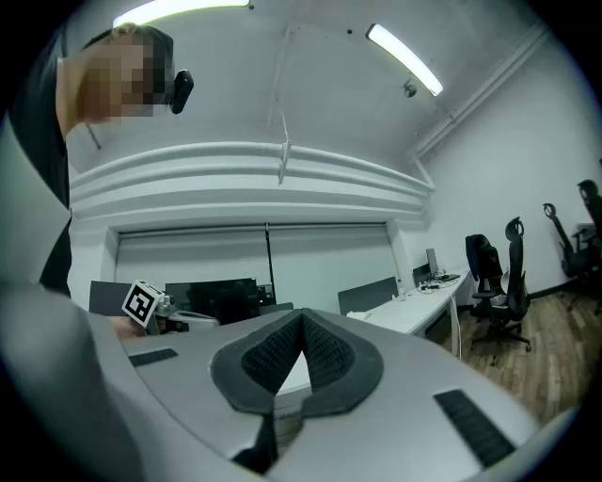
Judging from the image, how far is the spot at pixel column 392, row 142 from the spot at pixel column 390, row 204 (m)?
1.405 m
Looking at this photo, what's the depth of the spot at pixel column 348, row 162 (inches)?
44.2 in
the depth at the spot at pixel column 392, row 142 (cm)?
217.1 cm
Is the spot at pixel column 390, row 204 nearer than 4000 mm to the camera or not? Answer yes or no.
yes
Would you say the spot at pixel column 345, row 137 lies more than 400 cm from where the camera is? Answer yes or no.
no
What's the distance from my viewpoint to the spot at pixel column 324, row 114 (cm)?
168.3 cm
